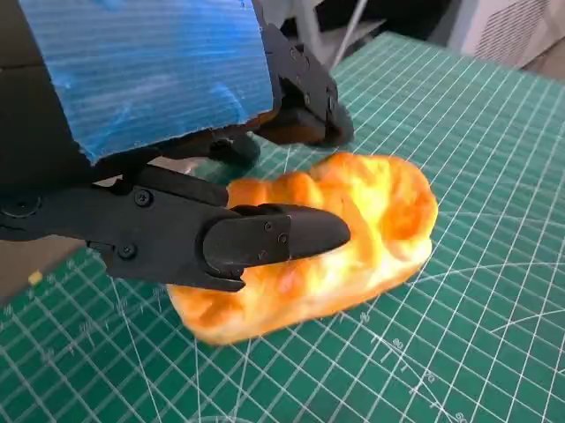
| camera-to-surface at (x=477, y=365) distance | 122 millimeters |
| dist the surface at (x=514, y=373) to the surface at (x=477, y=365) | 12 millimeters |
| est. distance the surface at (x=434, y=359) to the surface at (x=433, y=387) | 10 millimeters |
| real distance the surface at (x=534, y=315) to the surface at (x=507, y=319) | 11 millimeters |
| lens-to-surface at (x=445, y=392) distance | 117 millimeters |
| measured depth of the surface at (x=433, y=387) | 119 millimeters |
